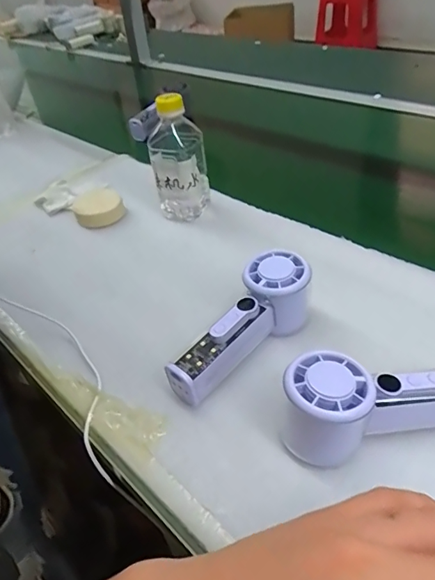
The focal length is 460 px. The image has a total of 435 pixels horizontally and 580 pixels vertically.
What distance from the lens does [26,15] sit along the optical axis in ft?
6.05

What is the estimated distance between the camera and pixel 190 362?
1.146ft

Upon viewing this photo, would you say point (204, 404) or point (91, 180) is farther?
point (91, 180)

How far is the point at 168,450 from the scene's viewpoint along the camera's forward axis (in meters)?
0.33

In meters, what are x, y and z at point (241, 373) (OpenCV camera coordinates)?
(0.020, 0.068, 0.373)

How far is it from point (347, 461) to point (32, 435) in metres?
0.65

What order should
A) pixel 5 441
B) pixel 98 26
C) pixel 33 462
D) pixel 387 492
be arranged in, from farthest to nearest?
pixel 98 26 → pixel 33 462 → pixel 5 441 → pixel 387 492

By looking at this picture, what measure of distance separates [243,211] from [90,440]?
0.35 metres

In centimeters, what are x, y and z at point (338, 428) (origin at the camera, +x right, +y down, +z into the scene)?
(8.2, 9.4, 30.9)

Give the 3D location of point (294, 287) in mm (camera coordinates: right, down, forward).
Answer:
(64, -2, 376)

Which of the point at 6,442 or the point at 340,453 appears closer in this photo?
the point at 340,453

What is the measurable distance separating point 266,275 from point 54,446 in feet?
2.05

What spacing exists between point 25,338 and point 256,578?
1.090 feet

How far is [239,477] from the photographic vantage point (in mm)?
315

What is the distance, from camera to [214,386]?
1.188 ft

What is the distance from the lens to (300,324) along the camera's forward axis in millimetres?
414

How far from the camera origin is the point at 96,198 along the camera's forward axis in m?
0.62

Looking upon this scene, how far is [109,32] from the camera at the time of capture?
5.075 feet

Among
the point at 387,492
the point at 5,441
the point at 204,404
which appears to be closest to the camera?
the point at 387,492

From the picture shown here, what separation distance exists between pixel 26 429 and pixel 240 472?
1.917 ft

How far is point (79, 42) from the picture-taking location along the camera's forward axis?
148.3 centimetres

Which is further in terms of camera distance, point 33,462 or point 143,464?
point 33,462

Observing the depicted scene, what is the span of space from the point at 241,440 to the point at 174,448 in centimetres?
4.9
